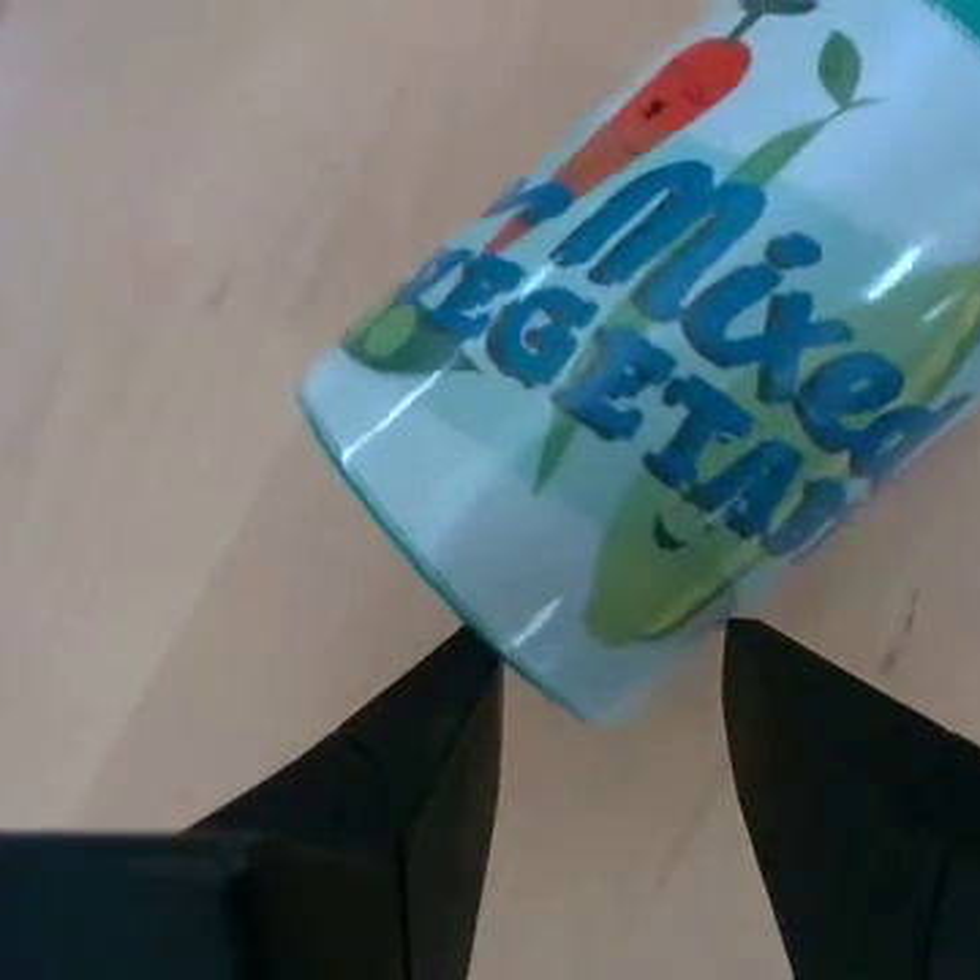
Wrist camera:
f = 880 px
Q: Fingertips to the can, what's the distance in metres?
A: 0.06 m
